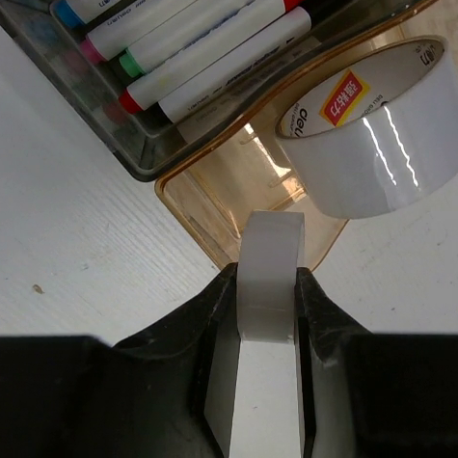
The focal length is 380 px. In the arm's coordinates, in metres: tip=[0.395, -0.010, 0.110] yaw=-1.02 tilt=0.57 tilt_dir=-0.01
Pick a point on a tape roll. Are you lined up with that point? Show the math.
Tape roll: at (377, 137)
Where the gripper would land: (269, 272)
Error right in the picture ≈ 0.044 m
Error up in the picture ≈ 0.050 m
Picture right, in the arm's axes = (cos(yaw), sin(yaw)) = (cos(-1.02), sin(-1.02)) = (0.523, -0.852)
Picture up, in the arm's axes = (-sin(yaw), cos(yaw)) = (0.852, 0.523)
Move = error right * picture right + error up * picture up = 0.044 * (0.523, -0.852) + 0.050 * (0.852, 0.523) = (0.066, -0.011) m
New position = tip + move = (0.395, -0.010) + (0.066, -0.011) = (0.461, -0.021) m
Distance to move = sqrt(0.066^2 + (-0.011)^2) = 0.067 m
Lined up (within 0.02 m)? 0.067 >= 0.02, so no
